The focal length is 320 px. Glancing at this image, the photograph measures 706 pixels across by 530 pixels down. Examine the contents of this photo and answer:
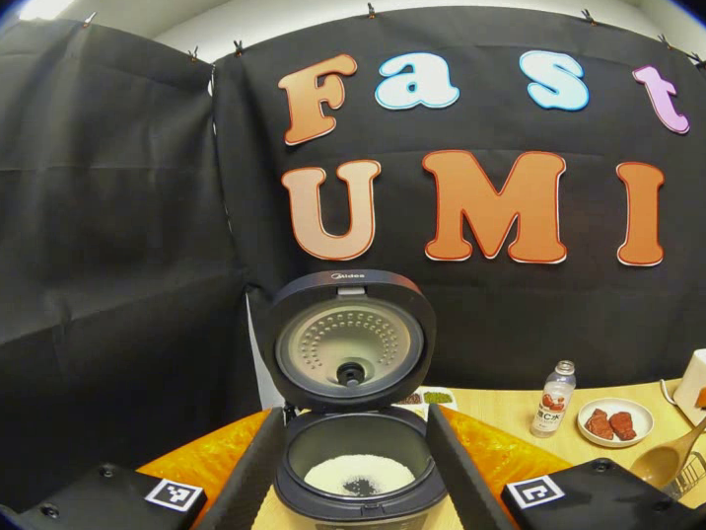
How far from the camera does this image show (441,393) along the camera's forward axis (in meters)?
0.710

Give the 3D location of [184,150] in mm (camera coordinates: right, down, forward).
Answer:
(-562, -440, 886)

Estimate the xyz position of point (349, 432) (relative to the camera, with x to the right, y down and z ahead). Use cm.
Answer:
(-0.6, 31.0, 44.8)

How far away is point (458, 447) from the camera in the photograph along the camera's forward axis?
0.098 m

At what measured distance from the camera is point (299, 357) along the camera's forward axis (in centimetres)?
43.5

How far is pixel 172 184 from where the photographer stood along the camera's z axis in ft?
2.710

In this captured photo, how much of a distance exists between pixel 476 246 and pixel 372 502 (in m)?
0.653

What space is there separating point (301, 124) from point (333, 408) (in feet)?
3.016

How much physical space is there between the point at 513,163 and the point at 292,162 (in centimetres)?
67.1

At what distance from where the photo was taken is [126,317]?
626mm

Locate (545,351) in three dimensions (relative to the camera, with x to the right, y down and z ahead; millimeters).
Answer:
(484, 243, 657)

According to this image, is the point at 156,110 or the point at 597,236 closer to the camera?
the point at 597,236

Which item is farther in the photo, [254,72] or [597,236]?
[254,72]

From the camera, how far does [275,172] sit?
1016mm

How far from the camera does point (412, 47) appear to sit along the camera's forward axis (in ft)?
2.320

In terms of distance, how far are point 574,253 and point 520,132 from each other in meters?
0.348

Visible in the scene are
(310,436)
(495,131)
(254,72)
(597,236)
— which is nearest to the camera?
(310,436)

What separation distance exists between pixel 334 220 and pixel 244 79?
810 millimetres

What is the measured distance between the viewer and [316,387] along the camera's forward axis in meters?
0.446

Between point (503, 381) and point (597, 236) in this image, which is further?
point (503, 381)

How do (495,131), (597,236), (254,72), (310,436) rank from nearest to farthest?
(310,436)
(597,236)
(495,131)
(254,72)

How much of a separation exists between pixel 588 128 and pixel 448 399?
0.826 metres

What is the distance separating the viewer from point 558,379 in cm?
45.0
